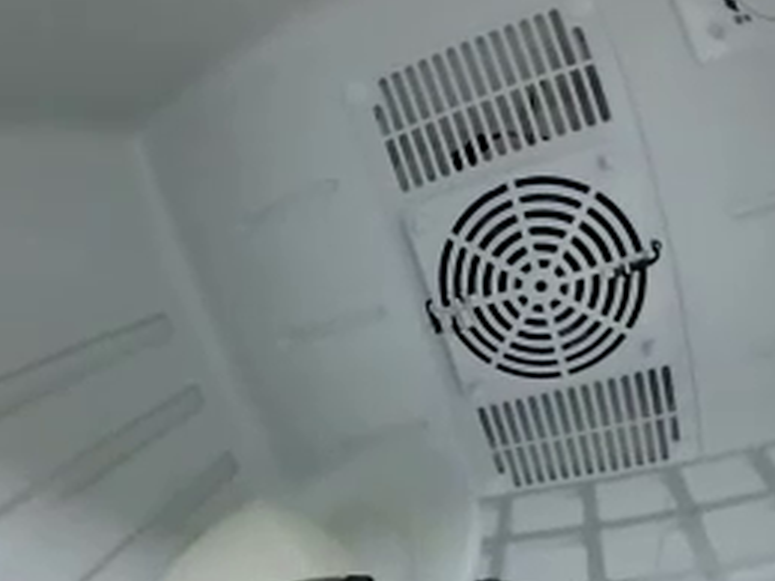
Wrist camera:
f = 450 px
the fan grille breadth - 0.085 m
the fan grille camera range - 0.173 m
